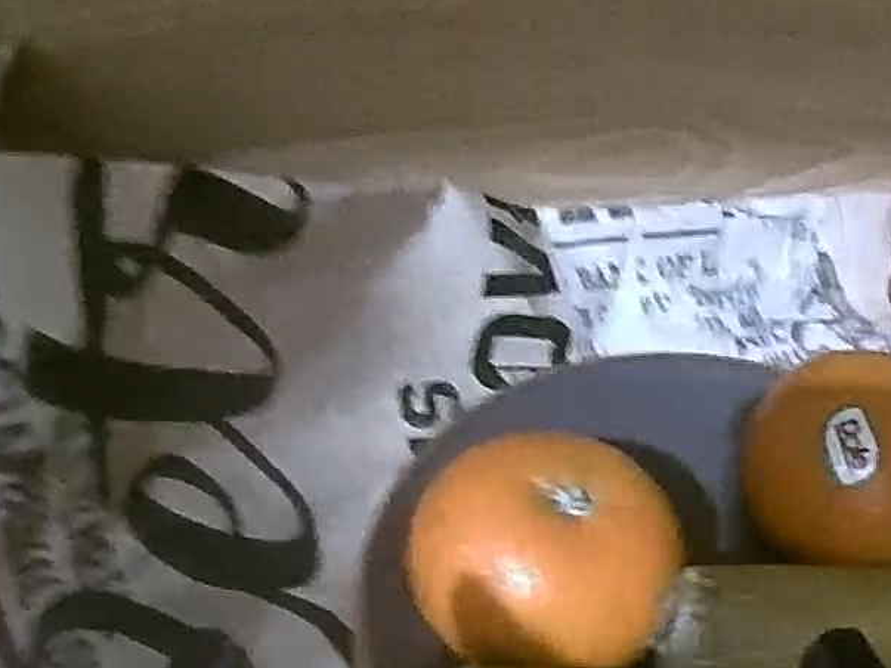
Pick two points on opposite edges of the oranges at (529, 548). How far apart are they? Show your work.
Physical span: about 6.3 cm
Edge pixels: (407, 536), (685, 564)
Span in pixels = sqrt((685 - 407)^2 + (564 - 536)^2) = 279 px
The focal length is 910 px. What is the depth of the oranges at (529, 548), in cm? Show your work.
Distance = focal length * physical span / span in pixels = 910 * 6.3 / 279 = 20.5 cm
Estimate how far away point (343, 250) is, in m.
0.246
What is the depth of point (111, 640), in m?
0.213
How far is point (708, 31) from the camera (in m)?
0.299
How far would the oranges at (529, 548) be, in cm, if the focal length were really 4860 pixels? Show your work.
Distance = focal length * physical span / span in pixels = 4860 * 6.3 / 279 = 109.7 cm
